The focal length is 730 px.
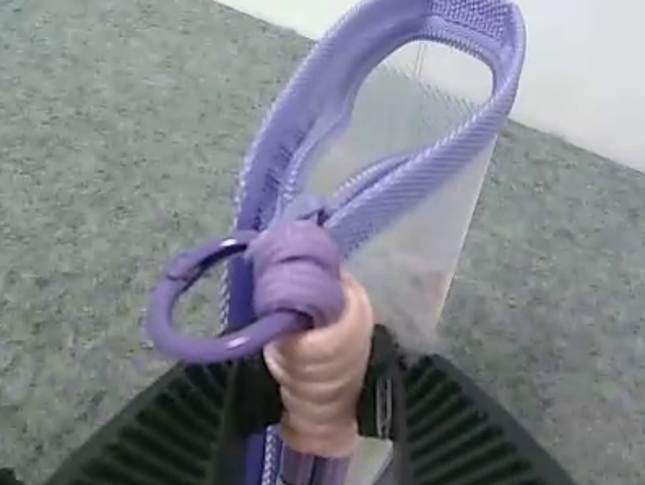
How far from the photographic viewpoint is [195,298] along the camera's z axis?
14.79 inches

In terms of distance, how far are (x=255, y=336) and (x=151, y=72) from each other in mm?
423

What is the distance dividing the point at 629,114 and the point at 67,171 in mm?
368

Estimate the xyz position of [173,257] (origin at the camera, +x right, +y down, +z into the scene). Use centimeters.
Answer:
(-7.8, 0.8, 39.2)

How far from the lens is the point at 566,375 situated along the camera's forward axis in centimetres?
38.1

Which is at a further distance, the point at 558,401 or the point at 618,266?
the point at 618,266

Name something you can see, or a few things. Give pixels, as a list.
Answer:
- purple ring (215, 292)

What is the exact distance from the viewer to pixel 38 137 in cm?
43.7

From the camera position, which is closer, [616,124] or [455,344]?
[455,344]

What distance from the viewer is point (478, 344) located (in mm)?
386

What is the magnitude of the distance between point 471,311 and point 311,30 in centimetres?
27.2

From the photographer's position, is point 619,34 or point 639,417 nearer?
point 639,417

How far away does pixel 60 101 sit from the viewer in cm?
46.2

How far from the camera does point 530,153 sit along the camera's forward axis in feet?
1.66

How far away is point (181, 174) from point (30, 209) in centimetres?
8.3

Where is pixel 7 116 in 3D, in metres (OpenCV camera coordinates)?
(-0.186, -0.075, 0.445)

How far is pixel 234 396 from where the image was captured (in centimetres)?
11.0

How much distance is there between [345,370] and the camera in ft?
0.38
